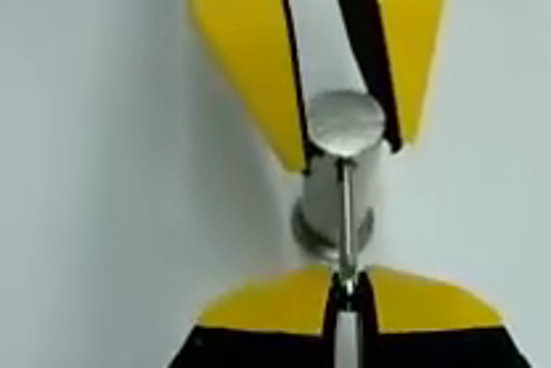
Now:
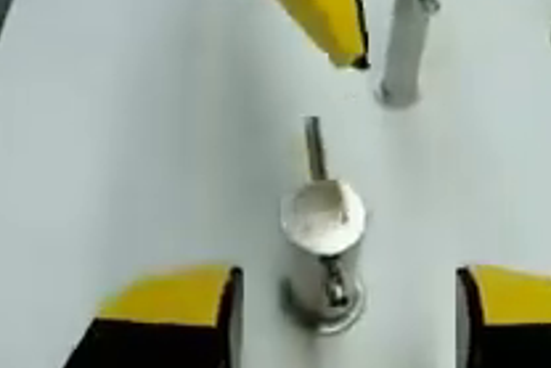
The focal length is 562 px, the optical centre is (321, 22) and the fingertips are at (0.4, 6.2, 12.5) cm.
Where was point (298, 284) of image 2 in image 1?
[307, 208]
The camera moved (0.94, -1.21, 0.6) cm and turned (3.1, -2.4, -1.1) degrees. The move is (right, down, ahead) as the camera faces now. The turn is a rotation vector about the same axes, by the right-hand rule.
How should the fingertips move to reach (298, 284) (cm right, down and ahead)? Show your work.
Match in image 1: (307, 208)
Lens distortion: too large to triangulate
Estimated depth: about 14.4 cm
Right of the camera: about -0.6 cm
Down from the camera: about 7.3 cm
Offset = (right, down, depth) - fingertips = (-0.6, 7.3, 14.4) - (0.4, 6.2, 12.5) = (-1.0, 1.1, 1.9) cm
Between the fingers? no
